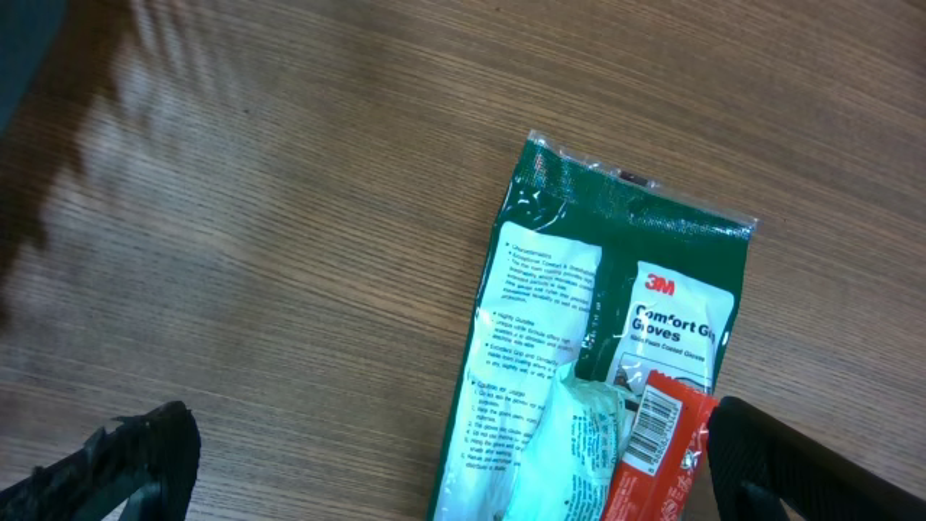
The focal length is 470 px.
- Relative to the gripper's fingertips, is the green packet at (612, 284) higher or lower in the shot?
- Higher
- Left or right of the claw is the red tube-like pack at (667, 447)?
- Right
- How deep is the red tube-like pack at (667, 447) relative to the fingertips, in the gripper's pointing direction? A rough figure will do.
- 6 cm
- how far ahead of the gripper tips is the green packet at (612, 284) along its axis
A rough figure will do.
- 13 cm
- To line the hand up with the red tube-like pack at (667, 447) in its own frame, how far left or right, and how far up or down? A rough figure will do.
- Right: 8 cm, down: 8 cm
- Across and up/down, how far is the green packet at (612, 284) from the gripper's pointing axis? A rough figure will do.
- Right: 7 cm, down: 4 cm
